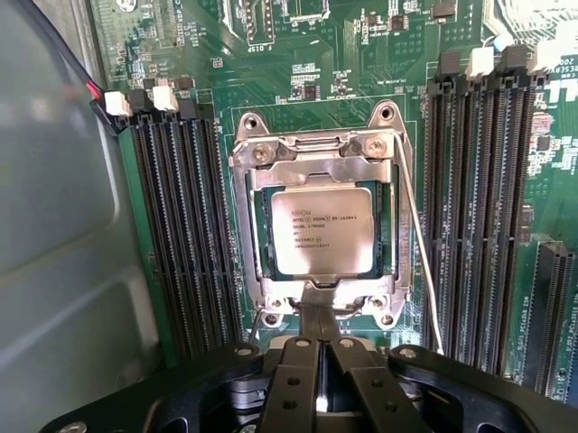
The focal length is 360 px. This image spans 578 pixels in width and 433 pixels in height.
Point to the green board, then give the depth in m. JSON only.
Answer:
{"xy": [298, 54], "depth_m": 0.141}

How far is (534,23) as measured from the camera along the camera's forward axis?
0.415ft

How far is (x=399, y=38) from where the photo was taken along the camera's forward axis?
134mm

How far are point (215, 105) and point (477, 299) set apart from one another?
14.3 cm

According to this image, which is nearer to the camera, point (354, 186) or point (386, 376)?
point (386, 376)

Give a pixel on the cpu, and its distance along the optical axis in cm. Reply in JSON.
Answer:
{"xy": [324, 231], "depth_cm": 15.2}

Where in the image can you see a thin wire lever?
(420, 244)

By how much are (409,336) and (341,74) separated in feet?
0.40

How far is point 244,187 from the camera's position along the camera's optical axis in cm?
15.8

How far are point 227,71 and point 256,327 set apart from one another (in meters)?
0.12

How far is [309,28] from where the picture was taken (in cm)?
13.7

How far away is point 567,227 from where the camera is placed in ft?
0.48

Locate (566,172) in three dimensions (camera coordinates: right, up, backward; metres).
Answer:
(0.111, 0.019, -0.140)

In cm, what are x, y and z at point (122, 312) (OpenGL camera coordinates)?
(-7.9, -4.4, -16.8)

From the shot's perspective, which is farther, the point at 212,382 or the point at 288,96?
the point at 288,96

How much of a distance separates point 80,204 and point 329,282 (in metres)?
0.11

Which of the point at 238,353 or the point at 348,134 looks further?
the point at 348,134

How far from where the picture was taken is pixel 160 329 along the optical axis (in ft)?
0.62

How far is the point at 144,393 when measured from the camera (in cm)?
8.2

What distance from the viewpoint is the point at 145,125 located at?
155 mm
